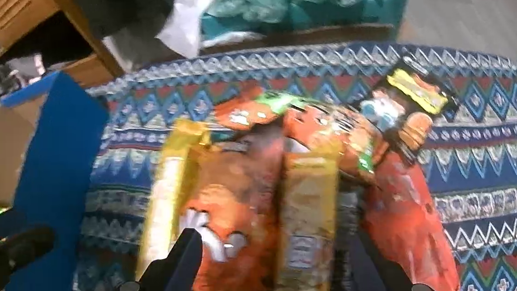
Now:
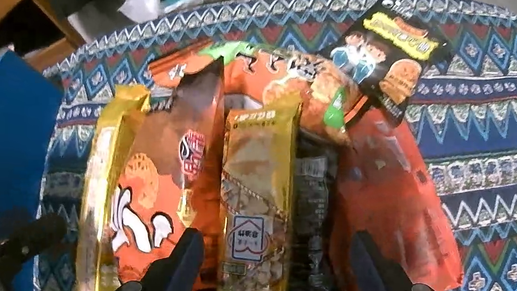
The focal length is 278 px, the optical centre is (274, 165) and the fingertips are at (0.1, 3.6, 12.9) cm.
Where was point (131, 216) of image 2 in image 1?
[208, 233]
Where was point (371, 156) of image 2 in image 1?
[391, 191]
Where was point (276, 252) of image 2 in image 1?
[322, 262]
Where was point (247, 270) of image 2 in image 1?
[299, 275]
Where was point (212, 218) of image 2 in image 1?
[272, 237]
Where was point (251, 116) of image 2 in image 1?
[306, 160]
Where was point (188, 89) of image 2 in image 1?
[258, 136]
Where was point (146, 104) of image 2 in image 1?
[207, 139]
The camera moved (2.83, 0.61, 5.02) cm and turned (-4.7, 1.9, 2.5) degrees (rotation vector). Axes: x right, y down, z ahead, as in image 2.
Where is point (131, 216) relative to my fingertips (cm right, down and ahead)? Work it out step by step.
Match in image 1: (208, 233)
Lens distortion: too large to triangulate
Depth by eye ≈ 13.8 cm
Right of the camera ≈ -8.0 cm
Down from the camera ≈ 2.9 cm
Offset = (right, down, depth) - fingertips = (-8.0, 2.9, 13.8) - (0.1, 3.6, 12.9) = (-8.1, -0.7, 0.9) cm
Between the fingers? no
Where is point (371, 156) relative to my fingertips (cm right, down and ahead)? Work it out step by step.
Match in image 1: (391, 191)
Lens distortion: small
Corrected for the turn = (391, 191) rotated by (4.7, -1.9, -2.5) degrees = (380, 163)
Parallax in x = 380 - 371 = 9 px, too small to triangulate
Depth by eye ≈ 17.5 cm
Right of the camera ≈ 6.4 cm
Down from the camera ≈ -0.6 cm
Offset = (right, down, depth) - fingertips = (6.4, -0.6, 17.5) - (0.1, 3.6, 12.9) = (6.3, -4.2, 4.6) cm
Between the fingers? no
